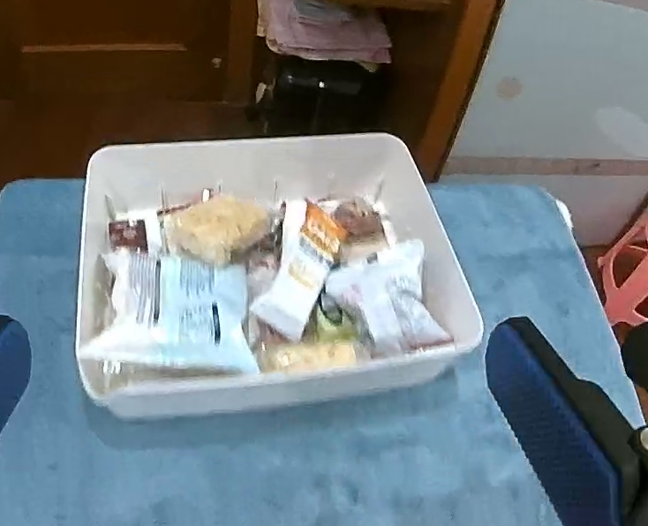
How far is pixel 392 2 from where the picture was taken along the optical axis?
0.870m

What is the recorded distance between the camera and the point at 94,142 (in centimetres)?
149.0

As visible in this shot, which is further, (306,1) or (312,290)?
(306,1)

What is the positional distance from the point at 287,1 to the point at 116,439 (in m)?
1.110

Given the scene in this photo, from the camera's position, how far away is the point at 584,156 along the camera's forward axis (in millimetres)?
1209

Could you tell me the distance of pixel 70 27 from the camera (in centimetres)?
137.2

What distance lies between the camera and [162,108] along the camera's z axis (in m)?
1.614

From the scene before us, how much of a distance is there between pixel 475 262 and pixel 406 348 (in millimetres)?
169

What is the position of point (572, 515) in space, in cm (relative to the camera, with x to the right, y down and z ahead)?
(4.4, 4.5, 8.1)

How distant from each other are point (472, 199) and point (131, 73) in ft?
4.251

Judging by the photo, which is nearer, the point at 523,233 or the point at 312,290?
the point at 312,290

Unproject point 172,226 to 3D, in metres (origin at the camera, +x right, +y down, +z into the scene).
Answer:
(-0.133, -0.031, 0.465)

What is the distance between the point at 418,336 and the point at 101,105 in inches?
58.47

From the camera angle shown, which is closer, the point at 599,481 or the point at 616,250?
the point at 599,481

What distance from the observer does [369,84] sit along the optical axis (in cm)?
123.2

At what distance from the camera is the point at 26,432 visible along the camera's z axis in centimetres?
39.2

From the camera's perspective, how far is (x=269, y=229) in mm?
512

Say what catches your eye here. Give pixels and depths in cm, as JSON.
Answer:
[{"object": "orange-and-white bar", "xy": [301, 266], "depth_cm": 46.6}, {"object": "pale blue packet", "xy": [195, 302], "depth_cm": 41.8}, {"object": "yellow noodle block", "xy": [217, 222], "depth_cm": 47.1}, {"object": "white plastic bin", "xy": [116, 178], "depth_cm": 50.0}]
